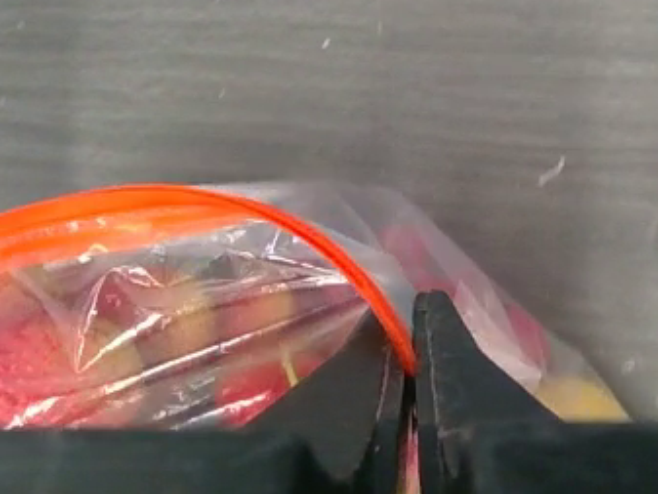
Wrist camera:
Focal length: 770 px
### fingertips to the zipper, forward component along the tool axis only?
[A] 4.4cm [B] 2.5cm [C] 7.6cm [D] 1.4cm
[A] 4.4cm

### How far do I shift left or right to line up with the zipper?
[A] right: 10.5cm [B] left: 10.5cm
[B] left: 10.5cm

